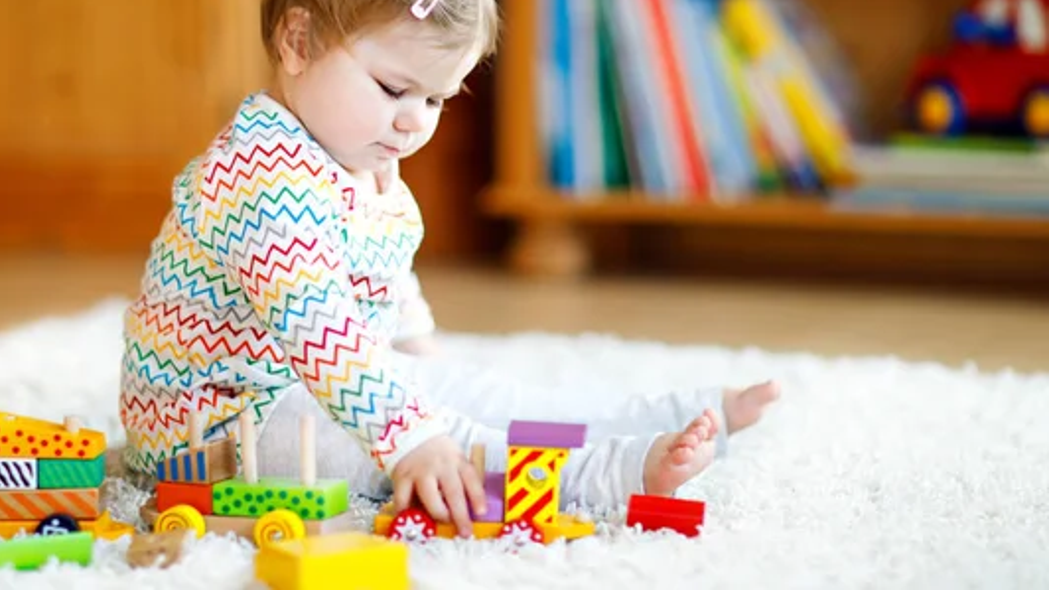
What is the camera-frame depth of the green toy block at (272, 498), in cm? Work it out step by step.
Edges: (211, 497), (350, 501)
Actual size across the line of sight ≈ 8.7 cm
Apparent size = √((350 − 211)² + (501 − 497)²) = 139 px
Focal length ≈ 2700 px
Depth = focal length × actual size / apparent size = 2700 × 8.7 / 139 = 169.0 cm
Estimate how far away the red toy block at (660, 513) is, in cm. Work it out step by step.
Edges: (626, 511), (704, 520)
Actual size across the line of sight ≈ 5.0 cm
Apparent size = √((704 − 626)² + (520 − 511)²) = 79 px
Depth = focal length × actual size / apparent size = 2700 × 5.0 / 79 = 170.9 cm
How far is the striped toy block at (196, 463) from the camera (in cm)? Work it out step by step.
Edges: (157, 476), (236, 456)
Actual size across the line of sight ≈ 5.2 cm
Apparent size = √((236 − 157)² + (476 − 456)²) = 81 px
Depth = focal length × actual size / apparent size = 2700 × 5.2 / 81 = 173.3 cm
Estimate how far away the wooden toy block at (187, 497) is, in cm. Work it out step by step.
Edges: (155, 497), (212, 499)
Actual size across the line of sight ≈ 3.7 cm
Apparent size = √((212 − 155)² + (499 − 497)²) = 57 px
Depth = focal length × actual size / apparent size = 2700 × 3.7 / 57 = 175.3 cm
